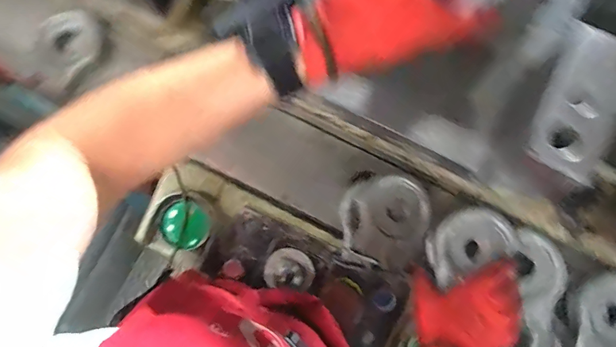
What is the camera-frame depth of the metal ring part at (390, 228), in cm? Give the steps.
Edges: (391, 174), (391, 270)
True size across the line of sight ≈ 12.4 cm
Apparent size = 270 - 174 = 96 px
Focal length ≈ 430 px
Distance = focal length × true size / apparent size = 430 × 12.4 / 96 = 55.5 cm
